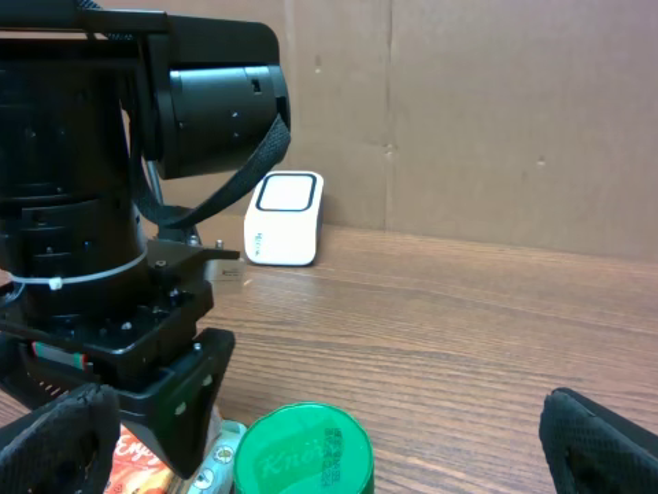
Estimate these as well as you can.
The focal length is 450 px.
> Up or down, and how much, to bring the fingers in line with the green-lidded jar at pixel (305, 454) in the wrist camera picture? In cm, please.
Approximately 10.3 cm down.
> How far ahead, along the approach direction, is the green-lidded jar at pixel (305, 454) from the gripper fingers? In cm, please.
7.5 cm forward.
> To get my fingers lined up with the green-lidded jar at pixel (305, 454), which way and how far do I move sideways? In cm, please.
Around 1.2 cm left.
